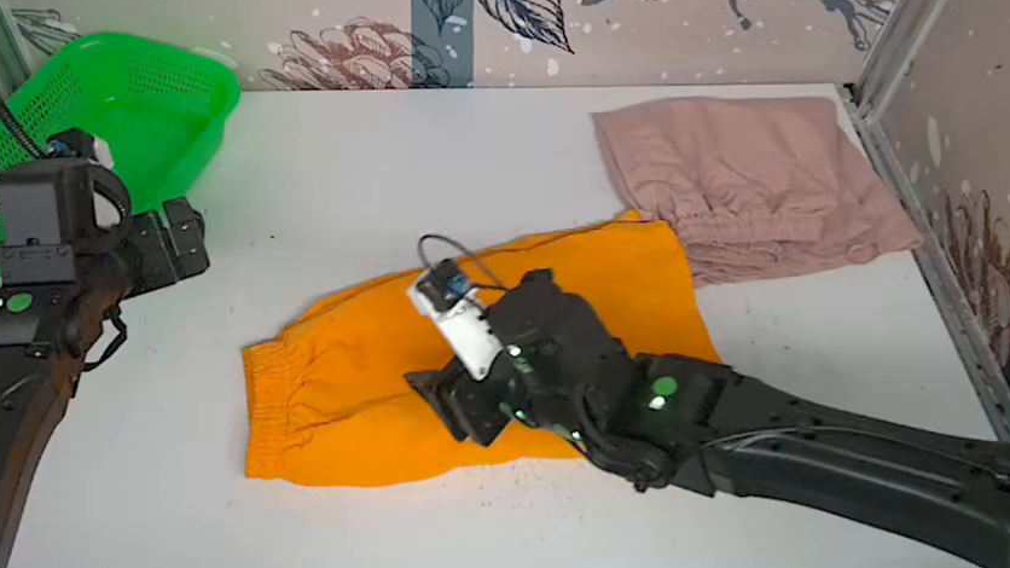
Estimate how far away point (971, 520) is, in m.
0.453
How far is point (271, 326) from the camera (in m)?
0.983
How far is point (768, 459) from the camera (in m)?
0.524
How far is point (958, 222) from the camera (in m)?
1.079
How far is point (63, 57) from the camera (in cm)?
117.9
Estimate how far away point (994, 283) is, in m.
1.014
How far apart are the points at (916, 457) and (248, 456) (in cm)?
59.4
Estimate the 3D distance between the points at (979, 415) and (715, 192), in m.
0.361
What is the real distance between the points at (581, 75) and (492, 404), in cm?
67.2
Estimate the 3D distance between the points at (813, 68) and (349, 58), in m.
0.644
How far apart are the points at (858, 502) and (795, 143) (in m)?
0.715
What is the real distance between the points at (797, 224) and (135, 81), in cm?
86.7
